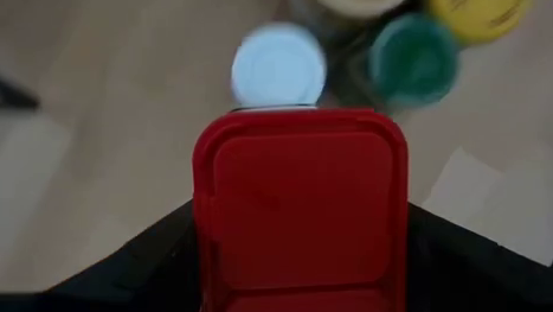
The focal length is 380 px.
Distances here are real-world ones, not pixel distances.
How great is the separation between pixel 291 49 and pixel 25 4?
0.728 ft

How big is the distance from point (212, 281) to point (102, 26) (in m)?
0.259

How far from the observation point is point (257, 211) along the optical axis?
0.081m

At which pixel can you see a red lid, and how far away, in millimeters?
[298, 217], 82 millimeters

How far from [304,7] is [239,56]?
44 mm

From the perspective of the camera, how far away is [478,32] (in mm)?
187

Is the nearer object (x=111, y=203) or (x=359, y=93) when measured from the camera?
(x=359, y=93)

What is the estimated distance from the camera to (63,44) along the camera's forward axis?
0.277m

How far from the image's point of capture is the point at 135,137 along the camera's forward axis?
11.31 inches

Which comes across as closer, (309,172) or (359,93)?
(309,172)

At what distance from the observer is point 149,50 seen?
0.926 ft

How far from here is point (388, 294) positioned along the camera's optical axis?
0.085 metres

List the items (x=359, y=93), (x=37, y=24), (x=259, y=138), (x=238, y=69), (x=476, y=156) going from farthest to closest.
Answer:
(x=476, y=156) → (x=37, y=24) → (x=359, y=93) → (x=238, y=69) → (x=259, y=138)

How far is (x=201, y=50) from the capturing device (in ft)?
0.935

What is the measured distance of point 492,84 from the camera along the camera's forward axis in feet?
0.994

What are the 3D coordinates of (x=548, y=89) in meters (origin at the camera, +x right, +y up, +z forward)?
(0.215, 0.053, 0.307)

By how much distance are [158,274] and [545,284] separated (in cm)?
6.3

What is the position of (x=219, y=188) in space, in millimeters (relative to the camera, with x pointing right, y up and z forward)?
(-12, -7, 80)
